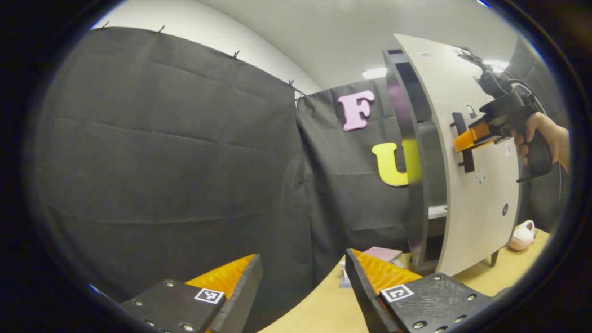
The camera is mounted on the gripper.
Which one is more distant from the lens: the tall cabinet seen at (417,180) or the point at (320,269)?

the point at (320,269)

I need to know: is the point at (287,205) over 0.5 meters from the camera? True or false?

True.

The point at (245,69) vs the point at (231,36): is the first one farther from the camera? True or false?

False.

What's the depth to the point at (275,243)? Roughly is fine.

That's 0.92 meters.

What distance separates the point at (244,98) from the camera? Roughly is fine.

That's 0.98 meters.

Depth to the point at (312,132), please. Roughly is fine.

It's about 1.34 meters away.

